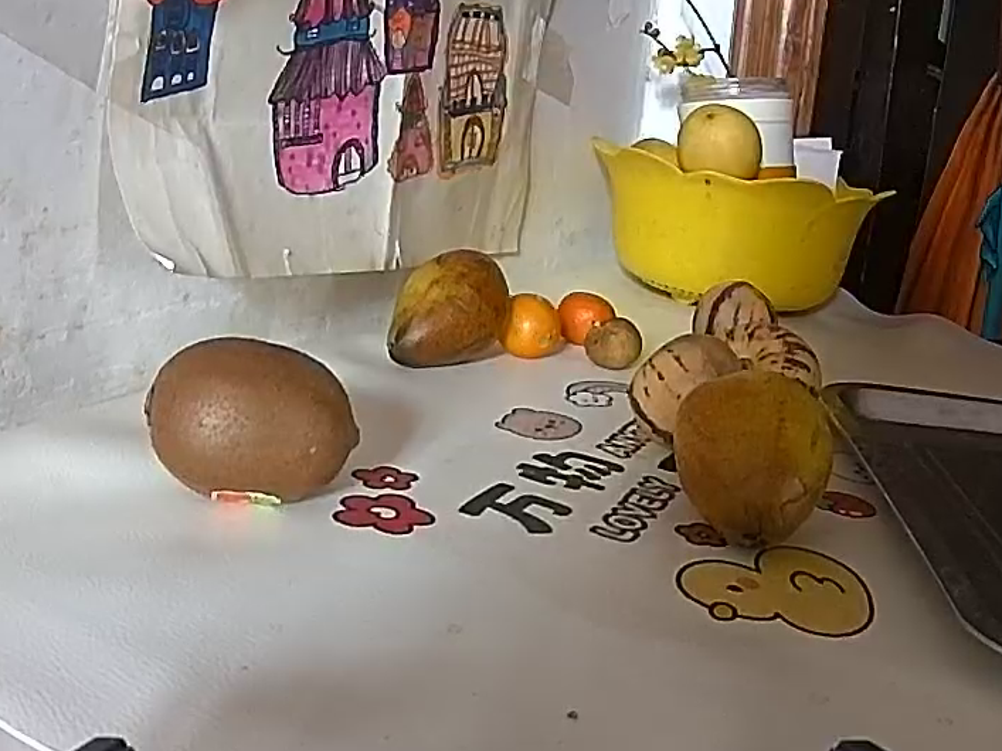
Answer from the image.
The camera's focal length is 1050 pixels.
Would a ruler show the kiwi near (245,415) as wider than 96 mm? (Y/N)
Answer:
N
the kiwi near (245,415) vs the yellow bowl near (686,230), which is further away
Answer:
The yellow bowl
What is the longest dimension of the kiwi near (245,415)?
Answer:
64 mm
